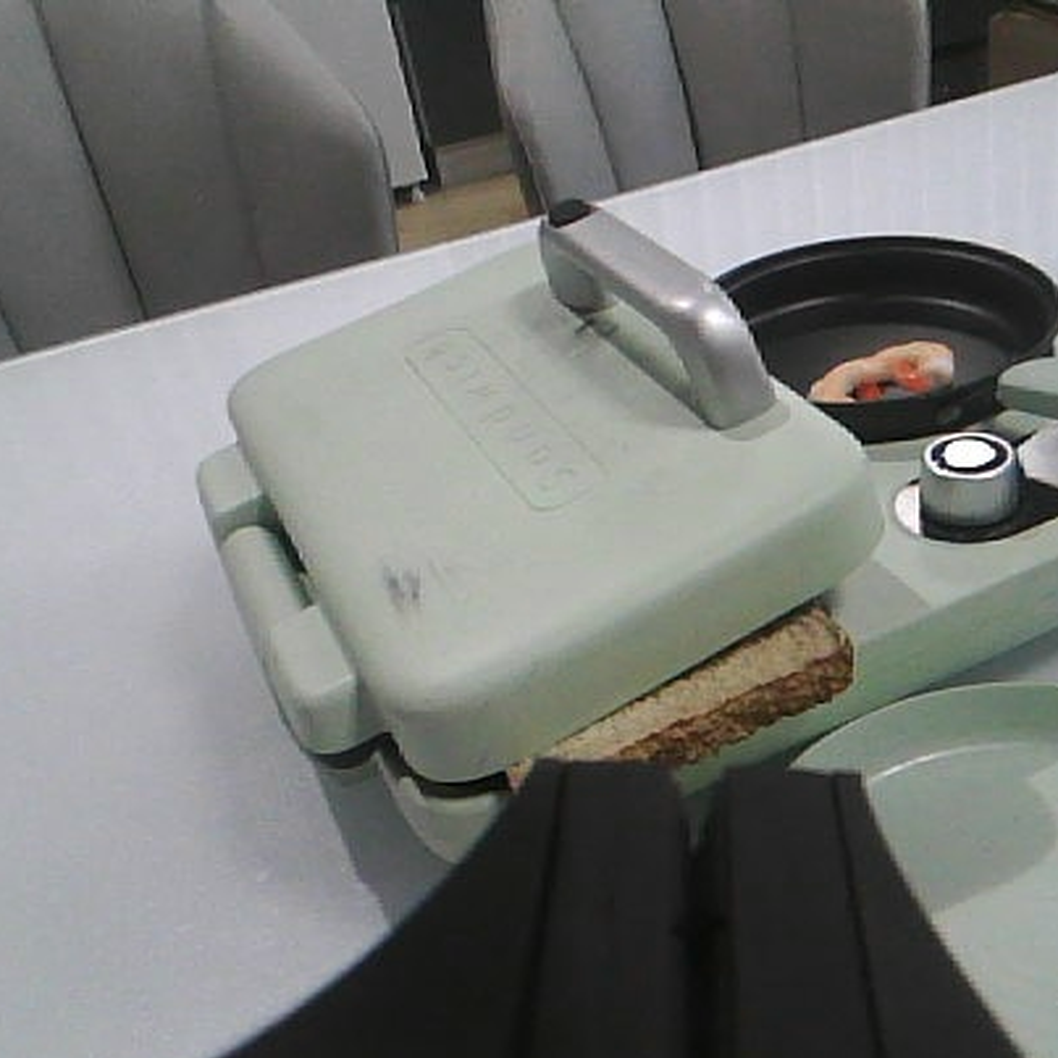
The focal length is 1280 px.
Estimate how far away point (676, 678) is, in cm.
37.8
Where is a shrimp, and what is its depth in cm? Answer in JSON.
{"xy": [917, 366], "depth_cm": 53.6}
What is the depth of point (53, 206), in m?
1.21
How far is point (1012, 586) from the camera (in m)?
0.43
